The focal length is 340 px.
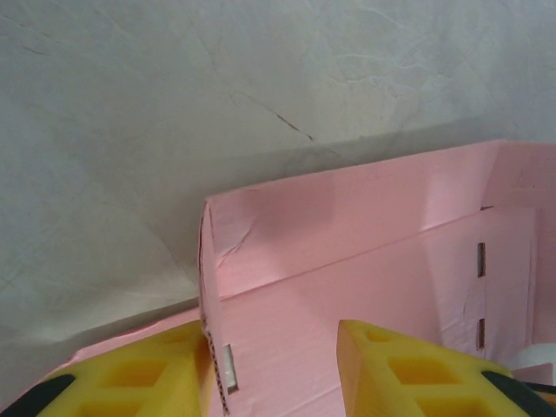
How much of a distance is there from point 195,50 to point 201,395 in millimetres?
98

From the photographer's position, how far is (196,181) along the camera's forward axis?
0.11 m

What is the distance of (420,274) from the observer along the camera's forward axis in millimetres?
164

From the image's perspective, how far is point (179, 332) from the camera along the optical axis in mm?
82

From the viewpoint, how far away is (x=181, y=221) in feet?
0.37

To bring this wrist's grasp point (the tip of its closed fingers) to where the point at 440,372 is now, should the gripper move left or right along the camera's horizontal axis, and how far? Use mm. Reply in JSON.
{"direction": "right", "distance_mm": 32}

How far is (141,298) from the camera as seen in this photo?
109mm

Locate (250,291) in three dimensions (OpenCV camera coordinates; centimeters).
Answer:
(-0.8, 3.0, 12.5)

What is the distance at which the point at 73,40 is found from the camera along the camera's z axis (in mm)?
93

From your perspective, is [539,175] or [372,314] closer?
[372,314]

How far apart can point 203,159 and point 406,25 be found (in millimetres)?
106

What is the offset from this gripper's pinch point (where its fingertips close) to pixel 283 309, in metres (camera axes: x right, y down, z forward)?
(0.003, 0.003, 0.039)

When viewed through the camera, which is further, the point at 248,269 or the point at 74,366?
the point at 248,269

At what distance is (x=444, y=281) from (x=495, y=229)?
0.05 metres

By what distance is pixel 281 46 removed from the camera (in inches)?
4.73

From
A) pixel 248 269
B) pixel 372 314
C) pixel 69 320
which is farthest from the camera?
pixel 372 314

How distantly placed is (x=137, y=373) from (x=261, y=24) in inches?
4.34

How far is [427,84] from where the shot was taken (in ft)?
0.51

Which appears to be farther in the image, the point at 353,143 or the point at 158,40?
the point at 353,143

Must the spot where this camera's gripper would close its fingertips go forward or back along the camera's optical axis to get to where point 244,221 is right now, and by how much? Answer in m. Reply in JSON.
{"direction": "forward", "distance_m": 0.027}

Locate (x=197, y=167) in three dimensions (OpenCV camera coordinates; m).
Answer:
(-0.025, -0.014, 0.112)

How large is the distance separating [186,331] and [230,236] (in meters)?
0.04

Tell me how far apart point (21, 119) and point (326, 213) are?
10.2 centimetres

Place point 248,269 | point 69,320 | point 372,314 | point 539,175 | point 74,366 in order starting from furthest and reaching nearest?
point 539,175 → point 372,314 → point 248,269 → point 69,320 → point 74,366

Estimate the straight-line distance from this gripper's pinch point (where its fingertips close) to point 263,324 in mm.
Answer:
37

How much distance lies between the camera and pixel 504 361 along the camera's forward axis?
0.21 metres

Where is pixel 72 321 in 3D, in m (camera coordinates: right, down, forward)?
(-0.060, 0.034, 0.101)
